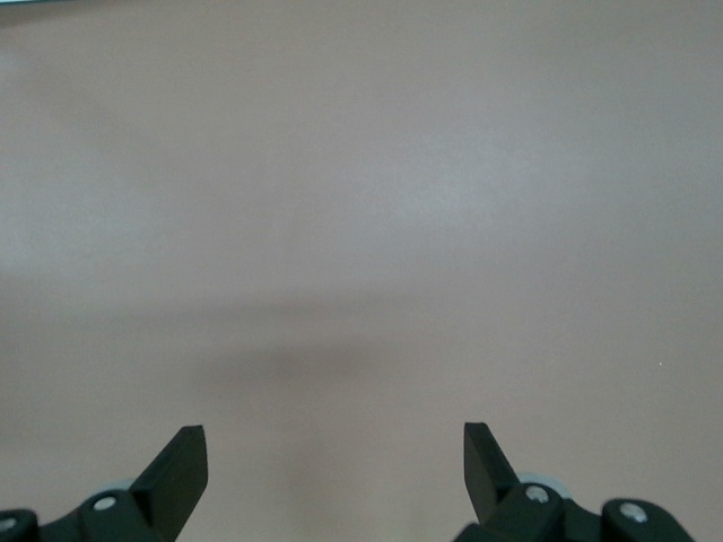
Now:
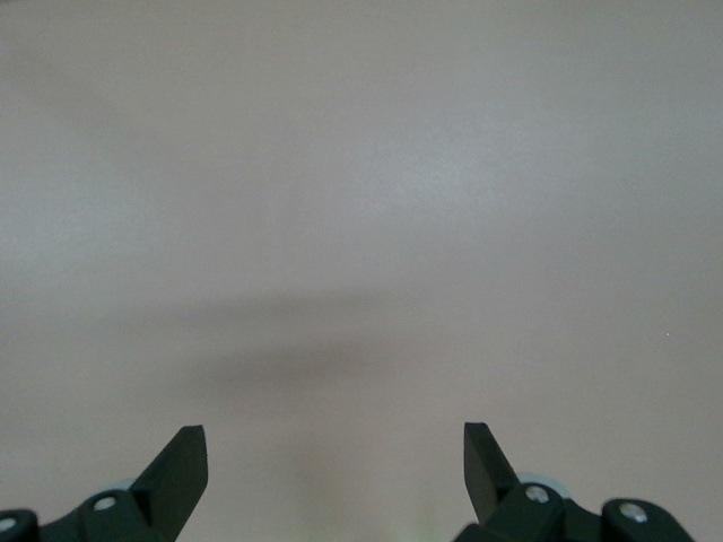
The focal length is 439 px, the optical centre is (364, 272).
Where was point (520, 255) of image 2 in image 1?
[516, 281]
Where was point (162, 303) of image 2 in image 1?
[166, 313]
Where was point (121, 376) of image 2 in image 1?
[124, 383]
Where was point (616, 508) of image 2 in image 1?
on the gripper
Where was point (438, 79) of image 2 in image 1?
[442, 107]
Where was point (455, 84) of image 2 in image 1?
[458, 112]
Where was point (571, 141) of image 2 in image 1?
[569, 172]
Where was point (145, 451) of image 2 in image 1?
[144, 456]
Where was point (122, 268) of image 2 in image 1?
[130, 278]
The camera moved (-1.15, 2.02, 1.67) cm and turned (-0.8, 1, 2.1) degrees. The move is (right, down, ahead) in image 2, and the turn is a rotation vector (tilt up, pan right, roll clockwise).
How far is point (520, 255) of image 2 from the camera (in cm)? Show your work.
Same point in image 1: (516, 281)
Lens distortion: small
With the camera's turn undone = (516, 281) rotated by (0.8, -1, -2.1) degrees = (508, 269)
Disparity in y = 269 - 255 = 14 px
Pixels from centre = 269 - 272 = -3 px
Depth = (focal length · move down - pixels from centre · move ahead) / disparity = (439 · 2.02 - (-3) · 1.67) / 14 = (886.78 - (-5.01)) / 14 = 891.79 / 14 = 63.7 cm
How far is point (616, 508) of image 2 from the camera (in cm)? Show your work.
Same point in image 1: it moves with the camera, so can't triangulate
Estimated depth ≈ 9.6 cm
